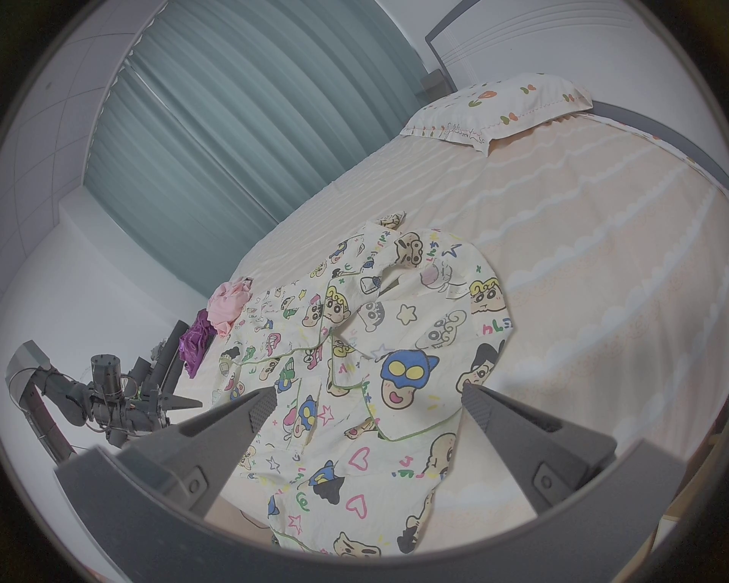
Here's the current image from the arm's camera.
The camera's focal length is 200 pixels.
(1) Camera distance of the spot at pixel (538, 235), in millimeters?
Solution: 164 mm
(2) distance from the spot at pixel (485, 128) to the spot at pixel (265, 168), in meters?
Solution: 1.547 m
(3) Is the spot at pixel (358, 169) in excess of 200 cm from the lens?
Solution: no
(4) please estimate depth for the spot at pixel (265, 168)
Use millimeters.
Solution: 1276 mm
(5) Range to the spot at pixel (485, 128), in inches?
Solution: 11.4 in
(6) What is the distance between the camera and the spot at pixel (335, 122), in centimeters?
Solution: 110.6 cm
